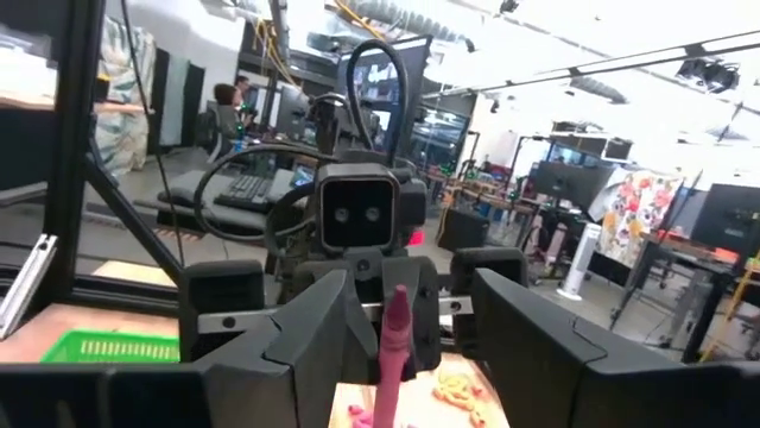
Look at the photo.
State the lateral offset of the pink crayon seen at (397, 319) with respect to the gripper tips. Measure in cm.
Left 0.4 centimeters.
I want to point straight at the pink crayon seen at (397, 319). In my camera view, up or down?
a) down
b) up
a
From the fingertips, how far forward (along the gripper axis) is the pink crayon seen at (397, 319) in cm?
0.8 centimeters.
